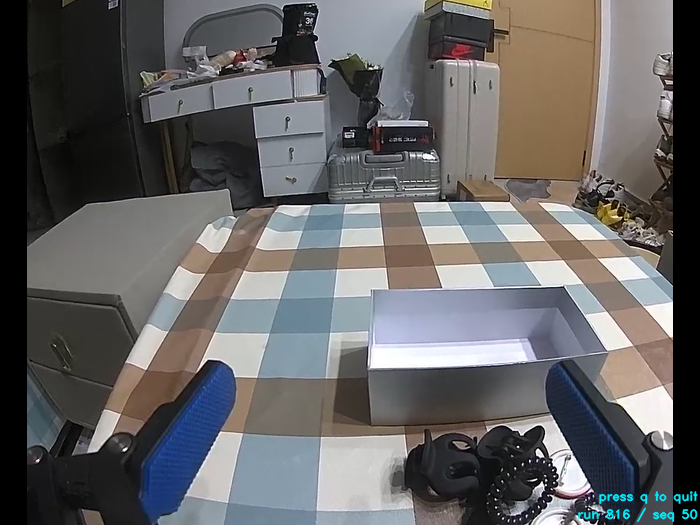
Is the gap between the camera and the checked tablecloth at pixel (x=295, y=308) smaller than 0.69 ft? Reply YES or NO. NO
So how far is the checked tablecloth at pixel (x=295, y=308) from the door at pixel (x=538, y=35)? 8 ft
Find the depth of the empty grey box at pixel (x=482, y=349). 1 ft
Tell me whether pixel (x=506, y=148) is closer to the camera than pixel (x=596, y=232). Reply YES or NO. NO
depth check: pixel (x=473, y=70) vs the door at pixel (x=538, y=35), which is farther The door at pixel (x=538, y=35)
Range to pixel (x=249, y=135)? 7 ft
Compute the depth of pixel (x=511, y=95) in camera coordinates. 6 ft
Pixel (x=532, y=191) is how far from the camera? 7 ft
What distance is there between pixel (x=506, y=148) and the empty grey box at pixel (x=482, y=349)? 7 ft
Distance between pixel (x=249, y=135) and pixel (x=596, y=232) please 6 ft
